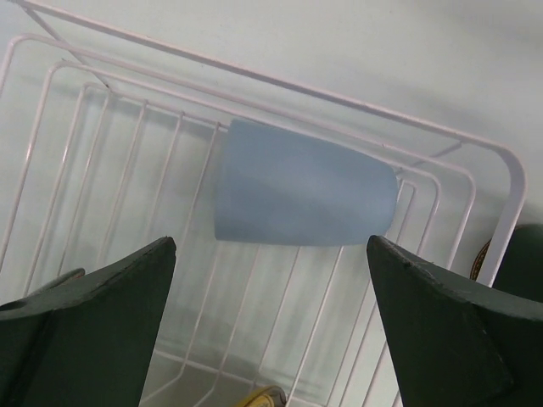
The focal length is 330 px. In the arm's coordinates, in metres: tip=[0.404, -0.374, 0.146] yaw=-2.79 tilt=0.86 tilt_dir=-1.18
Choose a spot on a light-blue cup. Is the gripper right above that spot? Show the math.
Light-blue cup: at (301, 195)
Going straight down, the gripper lands at: (275, 234)
Offset right in the image ~ 0.016 m
Offset up in the image ~ 0.023 m
Image right, in the arm's axes = (cos(yaw), sin(yaw)) = (cos(-2.79), sin(-2.79)) = (-0.939, -0.344)
Image up, in the arm's axes = (-sin(yaw), cos(yaw)) = (0.344, -0.939)
Move = offset right * image right + offset up * image up = 0.016 * (-0.939, -0.344) + 0.023 * (0.344, -0.939) = (-0.007, -0.027) m
New position = tip + move = (0.404, -0.374) + (-0.007, -0.027) = (0.397, -0.401) m
Distance to move = sqrt((-0.007)**2 + (-0.027)**2) = 0.028 m
Lined up (within 0.02 m)? 0.028 >= 0.02, so no
